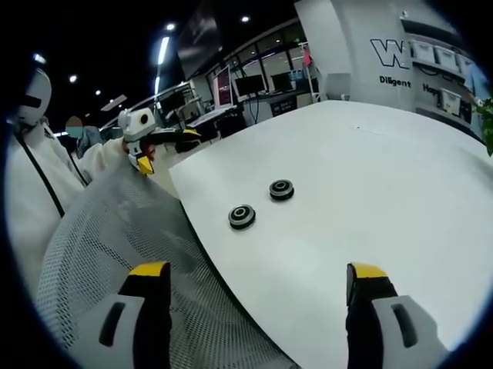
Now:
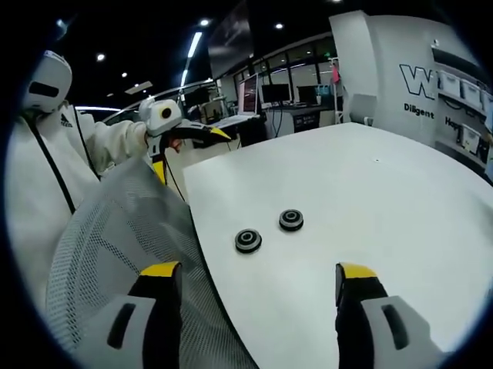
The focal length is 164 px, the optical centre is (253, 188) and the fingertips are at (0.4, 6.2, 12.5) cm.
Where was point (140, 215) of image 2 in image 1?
[129, 214]
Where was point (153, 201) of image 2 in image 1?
[141, 198]
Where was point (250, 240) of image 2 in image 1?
[243, 214]
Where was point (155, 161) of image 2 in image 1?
[140, 157]
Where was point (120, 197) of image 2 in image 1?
[109, 198]
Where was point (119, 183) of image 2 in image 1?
[107, 184]
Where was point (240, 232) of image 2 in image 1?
[233, 209]
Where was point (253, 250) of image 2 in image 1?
[248, 225]
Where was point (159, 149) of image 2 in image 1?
[140, 149]
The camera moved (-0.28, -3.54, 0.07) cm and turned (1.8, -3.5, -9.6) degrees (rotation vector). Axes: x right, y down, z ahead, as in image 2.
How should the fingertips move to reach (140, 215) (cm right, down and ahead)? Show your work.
In image 1: (129, 214)
Lens distortion: too large to triangulate
Depth by eye ≈ 21.3 cm
Right of the camera ≈ -18.0 cm
Down from the camera ≈ 4.3 cm
From the fingertips = (right, down, depth) − fingertips = (-18.0, 4.3, 21.3) − (0.4, 6.2, 12.5) = (-18.4, -1.9, 8.8) cm
Between the fingers? no
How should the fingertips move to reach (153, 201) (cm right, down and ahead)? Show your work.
In image 1: (141, 198)
Lens distortion: too large to triangulate
Depth by eye ≈ 27.5 cm
Right of the camera ≈ -19.4 cm
Down from the camera ≈ 2.4 cm
From the fingertips = (right, down, depth) − fingertips = (-19.4, 2.4, 27.5) − (0.4, 6.2, 12.5) = (-19.8, -3.8, 15.0) cm
Between the fingers? no
